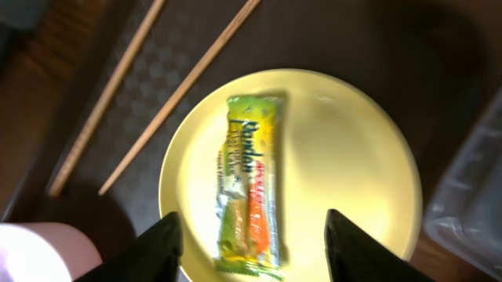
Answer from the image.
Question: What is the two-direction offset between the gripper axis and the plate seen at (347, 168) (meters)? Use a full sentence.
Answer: To center the plate seen at (347, 168) on the tool axis, the gripper moves 0.076 meters right and 0.030 meters down.

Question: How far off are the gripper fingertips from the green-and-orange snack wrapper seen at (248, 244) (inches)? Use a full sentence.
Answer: From the end effector fingertips to the green-and-orange snack wrapper seen at (248, 244) it is 4.3 inches.

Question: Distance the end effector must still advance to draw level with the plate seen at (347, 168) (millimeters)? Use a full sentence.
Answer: Projected onto the approach axis, the distance from the fingertips to the plate seen at (347, 168) comes to 98 millimeters.

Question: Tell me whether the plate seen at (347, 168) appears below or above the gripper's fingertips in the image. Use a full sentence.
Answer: In the image, the plate seen at (347, 168) is above the gripper's fingertips.

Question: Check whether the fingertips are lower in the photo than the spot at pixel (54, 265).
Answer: No.

